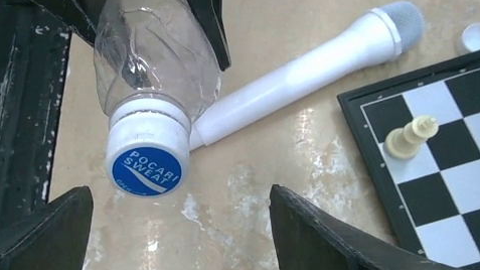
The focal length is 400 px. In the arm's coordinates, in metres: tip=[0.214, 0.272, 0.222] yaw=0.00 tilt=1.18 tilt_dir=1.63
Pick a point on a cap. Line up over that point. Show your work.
Cap: at (147, 152)
Spot straight below the gripper: (179, 195)
Offset right in the picture ≈ -0.007 m
Offset up in the picture ≈ 0.011 m
Picture right, in the arm's axes = (cos(yaw), sin(yaw)) = (cos(0.00), sin(0.00)) = (1.000, 0.000)
Picture up, in the arm's axes = (-sin(yaw), cos(yaw)) = (0.000, 1.000)
Move = offset right · picture right + offset up · picture up = -0.007 · (1.000, 0.000) + 0.011 · (0.000, 1.000) = (-0.007, 0.011) m
Goal = tip + move = (0.214, 0.272) + (-0.007, 0.011) = (0.207, 0.283) m
Distance to move = √((-0.007)² + 0.011²) = 0.013 m
Already lined up (within 0.02 m)? 0.013 < 0.02, so yes
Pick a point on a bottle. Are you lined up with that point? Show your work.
Bottle: at (156, 63)
Spot straight below the gripper: (179, 195)
Offset right in the picture ≈ -0.008 m
Offset up in the picture ≈ 0.052 m
Picture right, in the arm's axes = (cos(yaw), sin(yaw)) = (cos(0.00), sin(0.00)) = (1.000, 0.000)
Picture up, in the arm's axes = (-sin(yaw), cos(yaw)) = (0.000, 1.000)
Move = offset right · picture right + offset up · picture up = -0.008 · (1.000, 0.000) + 0.052 · (0.000, 1.000) = (-0.008, 0.052) m
Goal = tip + move = (0.214, 0.272) + (-0.008, 0.052) = (0.206, 0.324) m
Distance to move = √((-0.008)² + 0.052²) = 0.053 m
Lined up (within 0.02 m)? 0.053 ≥ 0.02, so no
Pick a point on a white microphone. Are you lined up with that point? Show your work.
White microphone: at (388, 30)
Spot straight below the gripper: (179, 195)
Offset right in the picture ≈ 0.148 m
Offset up in the picture ≈ 0.159 m
Picture right, in the arm's axes = (cos(yaw), sin(yaw)) = (cos(0.00), sin(0.00)) = (1.000, 0.000)
Picture up, in the arm's axes = (-sin(yaw), cos(yaw)) = (0.000, 1.000)
Move = offset right · picture right + offset up · picture up = 0.148 · (1.000, 0.000) + 0.159 · (0.000, 1.000) = (0.148, 0.159) m
Goal = tip + move = (0.214, 0.272) + (0.148, 0.159) = (0.362, 0.431) m
Distance to move = √(0.148² + 0.159²) = 0.217 m
Lined up (within 0.02 m)? 0.217 ≥ 0.02, so no
